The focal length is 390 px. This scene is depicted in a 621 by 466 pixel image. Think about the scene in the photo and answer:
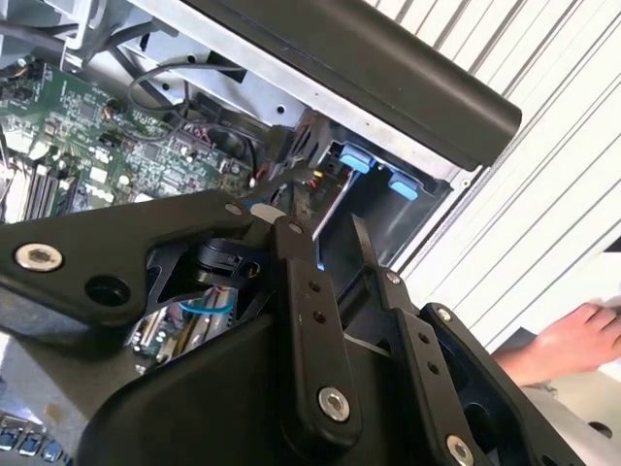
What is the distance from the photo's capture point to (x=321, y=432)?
60mm

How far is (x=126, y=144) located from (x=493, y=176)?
0.344m

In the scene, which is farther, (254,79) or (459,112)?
(254,79)

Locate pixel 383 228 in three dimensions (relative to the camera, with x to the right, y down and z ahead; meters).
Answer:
(0.051, -0.002, 0.264)

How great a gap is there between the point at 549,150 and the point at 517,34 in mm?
112

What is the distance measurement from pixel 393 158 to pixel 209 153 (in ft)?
0.638

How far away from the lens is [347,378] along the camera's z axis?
0.073 metres

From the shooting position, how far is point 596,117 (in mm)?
342

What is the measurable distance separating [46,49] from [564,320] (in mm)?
743

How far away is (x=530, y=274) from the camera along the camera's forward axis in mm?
434

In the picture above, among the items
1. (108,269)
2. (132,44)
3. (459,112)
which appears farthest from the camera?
(132,44)

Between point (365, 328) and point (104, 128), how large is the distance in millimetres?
315

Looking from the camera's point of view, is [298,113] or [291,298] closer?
[291,298]

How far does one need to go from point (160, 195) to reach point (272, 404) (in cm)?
32.8

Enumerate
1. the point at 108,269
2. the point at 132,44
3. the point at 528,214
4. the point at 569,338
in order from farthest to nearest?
the point at 569,338 → the point at 528,214 → the point at 132,44 → the point at 108,269

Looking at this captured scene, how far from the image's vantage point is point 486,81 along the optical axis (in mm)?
330

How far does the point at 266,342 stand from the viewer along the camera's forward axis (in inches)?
3.17

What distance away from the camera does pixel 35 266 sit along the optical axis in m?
0.064

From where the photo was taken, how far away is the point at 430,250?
417mm

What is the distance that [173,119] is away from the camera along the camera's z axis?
331 mm

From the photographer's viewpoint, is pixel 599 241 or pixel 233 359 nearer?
pixel 233 359

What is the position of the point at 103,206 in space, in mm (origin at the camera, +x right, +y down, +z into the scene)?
(-197, -24, 366)

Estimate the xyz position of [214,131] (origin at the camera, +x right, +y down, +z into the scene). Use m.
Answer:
(-0.082, -0.087, 0.336)
